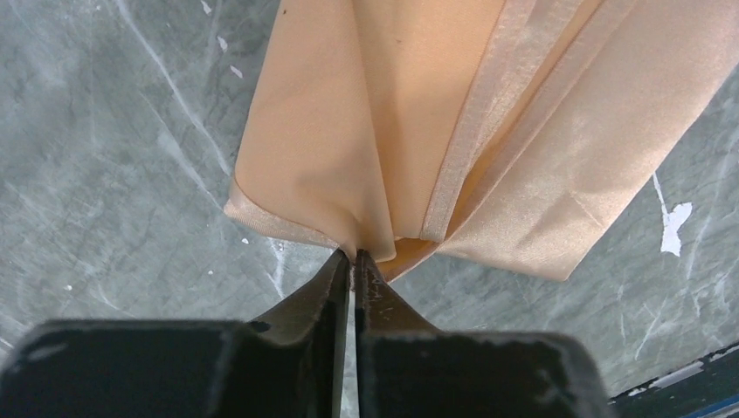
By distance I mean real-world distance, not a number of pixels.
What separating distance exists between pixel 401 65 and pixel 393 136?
2.3 cm

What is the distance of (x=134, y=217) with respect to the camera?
14.5 cm

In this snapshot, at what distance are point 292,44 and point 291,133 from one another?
0.027m

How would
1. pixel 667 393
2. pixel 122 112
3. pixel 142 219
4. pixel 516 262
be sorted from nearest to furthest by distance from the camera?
pixel 122 112 → pixel 142 219 → pixel 516 262 → pixel 667 393

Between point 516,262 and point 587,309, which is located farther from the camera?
point 587,309

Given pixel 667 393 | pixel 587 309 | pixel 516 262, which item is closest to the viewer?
pixel 516 262

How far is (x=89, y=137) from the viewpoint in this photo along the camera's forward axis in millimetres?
128

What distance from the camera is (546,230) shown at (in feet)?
0.527

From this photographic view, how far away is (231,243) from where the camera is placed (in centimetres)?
15.6

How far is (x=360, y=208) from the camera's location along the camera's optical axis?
13.4 centimetres

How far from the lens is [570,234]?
0.532 feet

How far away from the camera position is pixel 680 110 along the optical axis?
0.141 m

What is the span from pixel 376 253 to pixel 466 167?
1.84 inches

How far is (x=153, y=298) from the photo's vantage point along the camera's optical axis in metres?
0.166

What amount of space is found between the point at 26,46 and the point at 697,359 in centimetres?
36.7

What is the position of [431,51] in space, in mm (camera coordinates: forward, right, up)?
(122, 20, 51)

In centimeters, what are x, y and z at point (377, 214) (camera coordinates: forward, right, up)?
(13.6, 0.3, -0.2)

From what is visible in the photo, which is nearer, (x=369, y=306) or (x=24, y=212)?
(x=369, y=306)

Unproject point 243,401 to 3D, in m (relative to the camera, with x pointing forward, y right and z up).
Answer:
(0.036, -0.012, -0.019)

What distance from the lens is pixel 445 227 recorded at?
149 mm

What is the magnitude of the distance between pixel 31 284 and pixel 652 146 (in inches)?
10.18

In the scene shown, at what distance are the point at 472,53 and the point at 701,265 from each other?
17.6cm
